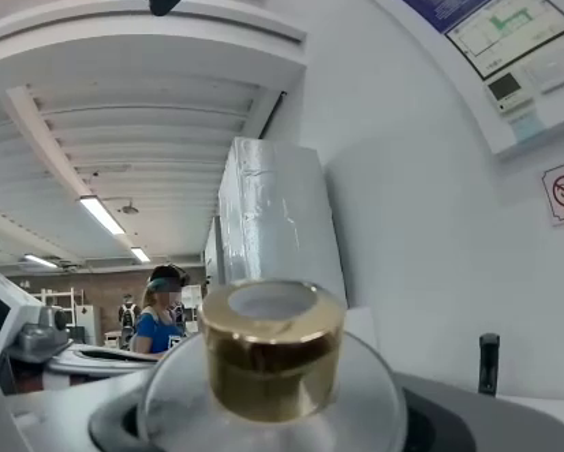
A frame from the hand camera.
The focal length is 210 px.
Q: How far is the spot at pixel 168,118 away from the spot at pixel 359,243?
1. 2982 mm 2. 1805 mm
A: 2. 1805 mm
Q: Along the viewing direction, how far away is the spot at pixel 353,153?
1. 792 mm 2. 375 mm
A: 1. 792 mm
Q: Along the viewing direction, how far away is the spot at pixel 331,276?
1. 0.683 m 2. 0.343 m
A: 1. 0.683 m
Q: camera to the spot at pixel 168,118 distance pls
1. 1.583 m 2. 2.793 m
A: 1. 1.583 m
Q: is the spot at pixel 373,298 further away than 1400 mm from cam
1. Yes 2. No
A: 2. No
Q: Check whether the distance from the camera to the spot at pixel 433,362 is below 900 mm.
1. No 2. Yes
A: 2. Yes
